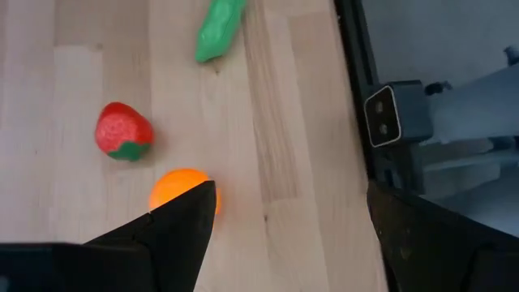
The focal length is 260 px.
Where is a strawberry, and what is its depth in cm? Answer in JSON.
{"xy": [122, 132], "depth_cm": 20.0}
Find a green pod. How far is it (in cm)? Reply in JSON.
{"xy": [219, 30], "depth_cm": 23.6}
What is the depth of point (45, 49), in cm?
25.7
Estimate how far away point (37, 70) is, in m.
0.252
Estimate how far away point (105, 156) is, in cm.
23.8
